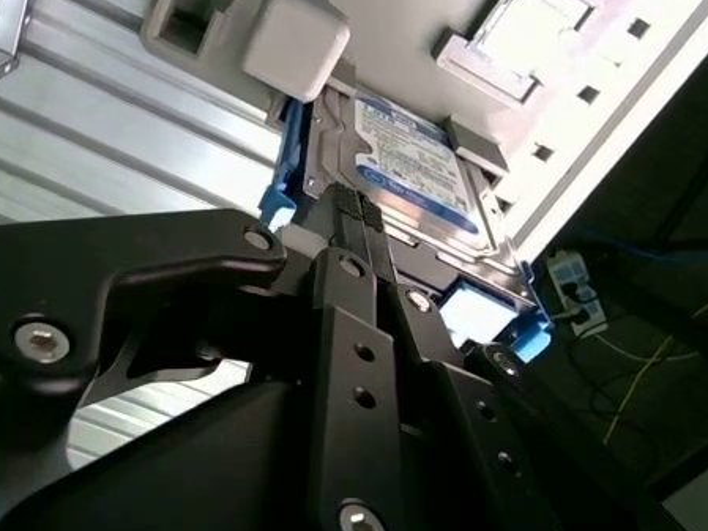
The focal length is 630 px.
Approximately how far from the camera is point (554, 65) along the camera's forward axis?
1.113ft

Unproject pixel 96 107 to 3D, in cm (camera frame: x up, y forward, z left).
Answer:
(9.3, 35.5, 15.1)

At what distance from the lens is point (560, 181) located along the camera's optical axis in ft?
1.274

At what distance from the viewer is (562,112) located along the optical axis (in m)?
0.364

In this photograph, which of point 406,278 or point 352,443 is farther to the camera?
point 406,278

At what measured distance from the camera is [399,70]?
0.341m

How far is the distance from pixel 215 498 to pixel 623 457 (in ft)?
6.270

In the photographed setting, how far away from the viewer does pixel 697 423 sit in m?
1.682

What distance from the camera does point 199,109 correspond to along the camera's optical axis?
0.358 m

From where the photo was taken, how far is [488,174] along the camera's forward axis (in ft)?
1.098

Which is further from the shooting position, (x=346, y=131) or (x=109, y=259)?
(x=346, y=131)

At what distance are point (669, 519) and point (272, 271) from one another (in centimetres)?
7.5

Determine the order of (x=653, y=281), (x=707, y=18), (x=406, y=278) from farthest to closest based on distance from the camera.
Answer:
(x=653, y=281)
(x=707, y=18)
(x=406, y=278)

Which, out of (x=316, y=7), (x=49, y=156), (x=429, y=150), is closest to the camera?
(x=316, y=7)

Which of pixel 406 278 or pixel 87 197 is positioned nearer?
pixel 406 278

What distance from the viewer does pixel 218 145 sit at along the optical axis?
1.214 ft

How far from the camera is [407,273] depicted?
0.234 meters

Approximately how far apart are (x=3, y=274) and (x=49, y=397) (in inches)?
0.75

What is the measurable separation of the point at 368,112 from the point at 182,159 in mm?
130

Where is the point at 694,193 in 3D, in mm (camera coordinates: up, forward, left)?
(145, 1292, -679)

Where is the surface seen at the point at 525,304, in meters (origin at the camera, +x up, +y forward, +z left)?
(-0.015, 0.243, -0.065)

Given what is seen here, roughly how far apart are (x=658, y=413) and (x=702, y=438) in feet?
0.554
